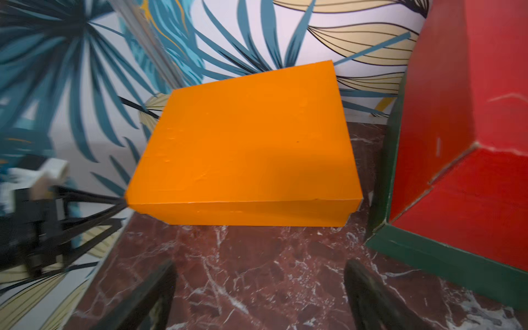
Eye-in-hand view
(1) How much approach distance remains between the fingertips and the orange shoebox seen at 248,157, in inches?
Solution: 7.2 in
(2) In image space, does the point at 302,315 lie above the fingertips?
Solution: no
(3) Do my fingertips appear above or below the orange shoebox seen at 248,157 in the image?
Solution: below
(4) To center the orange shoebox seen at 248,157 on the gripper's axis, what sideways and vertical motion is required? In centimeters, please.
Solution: 1.8 cm left / 2.7 cm down
